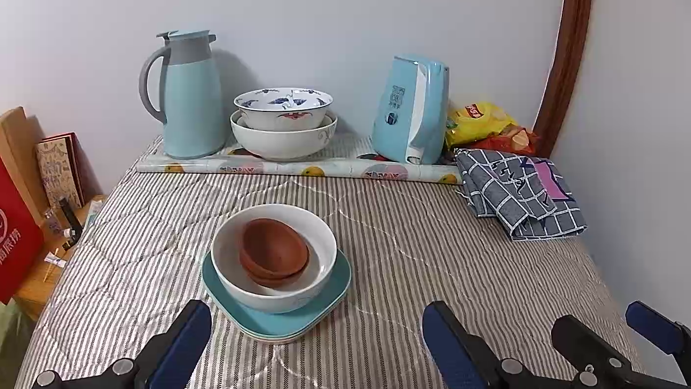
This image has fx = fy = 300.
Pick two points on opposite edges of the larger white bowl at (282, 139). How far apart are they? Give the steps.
True size ≈ 16.9 cm
Opposite edges: (234, 135), (333, 135)
Size in pixels = 333 - 234 = 99 px
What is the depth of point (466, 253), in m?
0.39
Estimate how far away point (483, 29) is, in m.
0.50
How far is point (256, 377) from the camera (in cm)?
25.7
